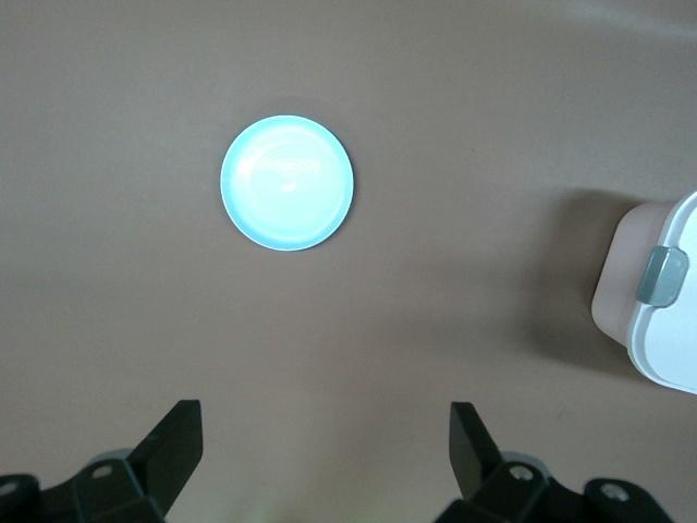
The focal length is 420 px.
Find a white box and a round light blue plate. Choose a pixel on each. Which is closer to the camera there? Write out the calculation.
White box: pixel (655, 300), depth ~ 45.6 cm
Round light blue plate: pixel (288, 183), depth ~ 59.5 cm
Compare the depths: 45.6 < 59.5
Closer to the camera: white box
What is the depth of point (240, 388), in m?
0.647
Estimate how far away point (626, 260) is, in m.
0.535
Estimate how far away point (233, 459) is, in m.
0.665
